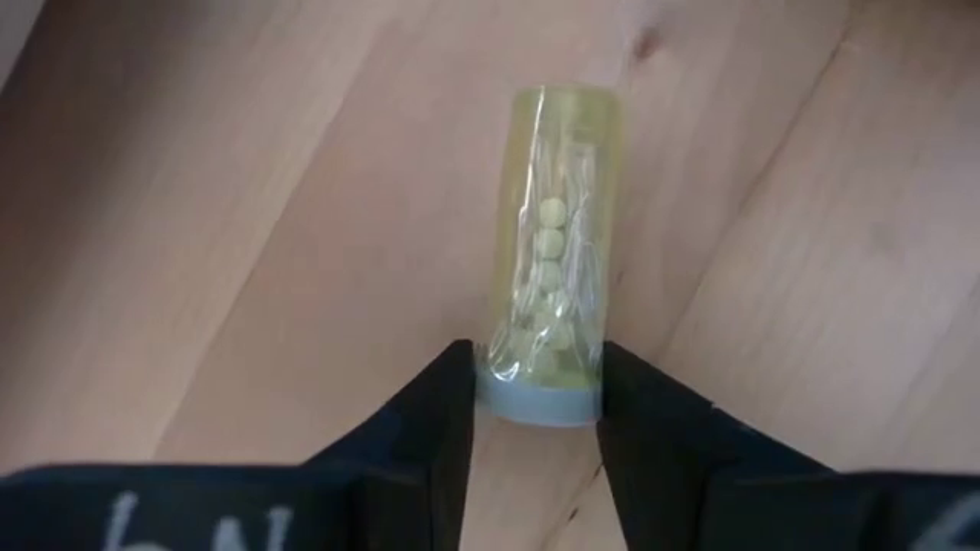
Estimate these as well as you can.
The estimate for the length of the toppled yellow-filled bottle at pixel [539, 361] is 6.3 centimeters.
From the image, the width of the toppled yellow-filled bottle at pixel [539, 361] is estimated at 2.2 centimeters.
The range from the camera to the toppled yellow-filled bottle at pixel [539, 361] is 9.0 centimeters.
